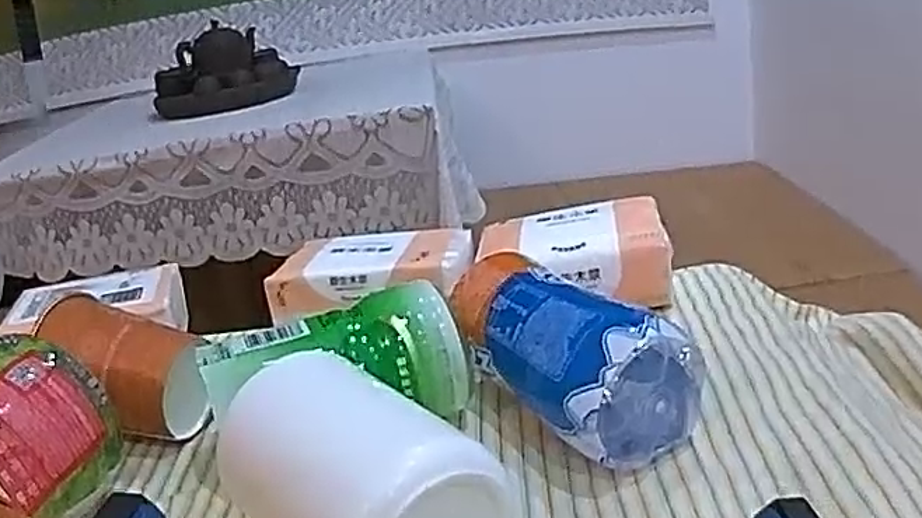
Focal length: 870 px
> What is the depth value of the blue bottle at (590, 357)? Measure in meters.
Somewhere near 0.341 meters.
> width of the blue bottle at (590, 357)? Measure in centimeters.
Just about 6.2 centimeters.
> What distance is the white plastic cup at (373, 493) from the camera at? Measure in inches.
The depth is 10.1 inches.
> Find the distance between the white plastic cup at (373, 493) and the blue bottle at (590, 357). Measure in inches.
I get 4.7 inches.
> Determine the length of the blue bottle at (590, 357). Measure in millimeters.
Probably 103 millimeters.
